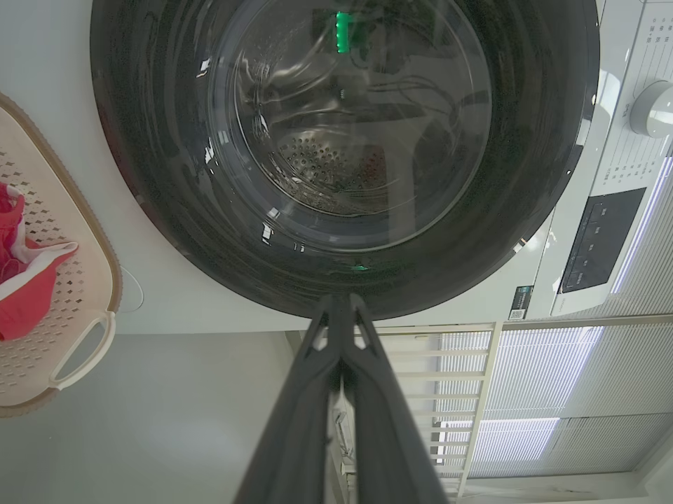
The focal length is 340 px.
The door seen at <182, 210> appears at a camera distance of forty centimetres.
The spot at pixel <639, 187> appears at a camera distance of thirty-seven centimetres.
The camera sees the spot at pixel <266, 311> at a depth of forty-nine centimetres.
